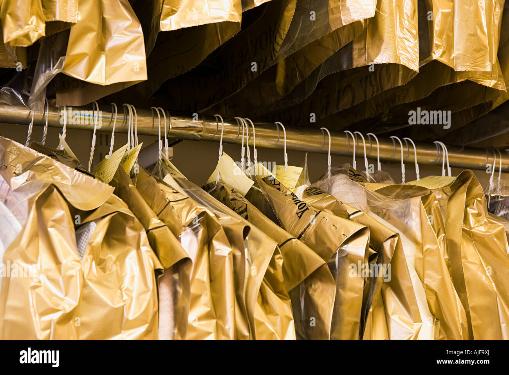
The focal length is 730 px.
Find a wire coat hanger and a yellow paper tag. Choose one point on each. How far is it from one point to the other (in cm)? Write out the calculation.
Wire coat hanger: pixel (220, 151), depth ≈ 139.8 cm
Yellow paper tag: pixel (434, 181), depth ≈ 151.5 cm
Offset in the image plane ≈ 44.0 cm
Depth offset = 151.5 - 139.8 = 11.7 cm
Distance = √(offset in the image plane² + depth offset²) = √(44.0² + 11.7²) = 45.5 cm
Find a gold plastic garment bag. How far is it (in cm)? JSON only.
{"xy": [253, 266], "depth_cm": 116.2}
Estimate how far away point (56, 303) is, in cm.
104.9
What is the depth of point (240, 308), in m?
1.16
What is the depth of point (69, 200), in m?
1.11
